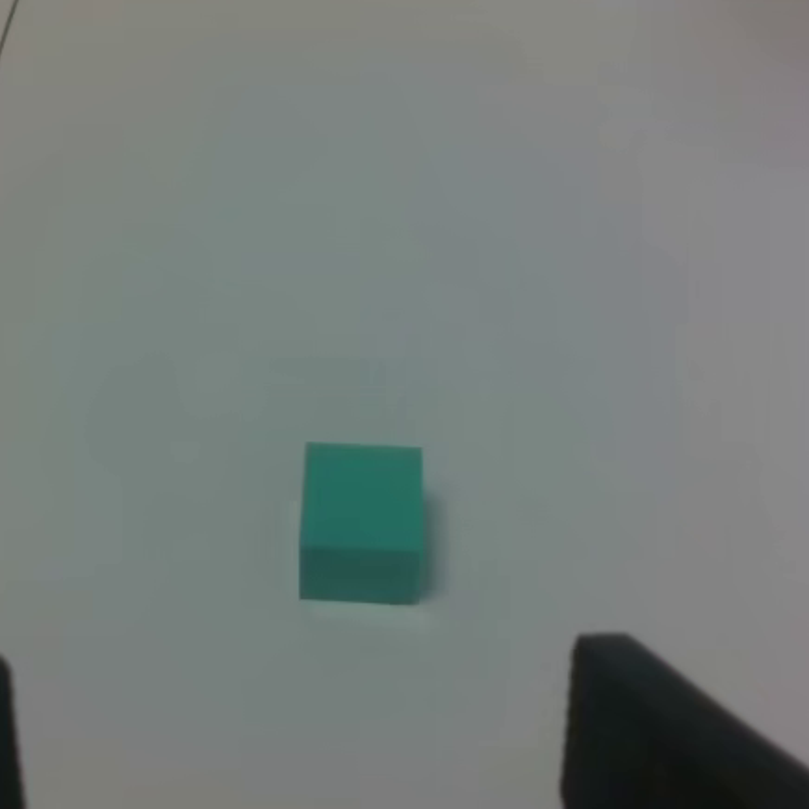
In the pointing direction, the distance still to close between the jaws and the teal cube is 225 mm.
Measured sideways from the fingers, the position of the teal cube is 43 mm to the right.
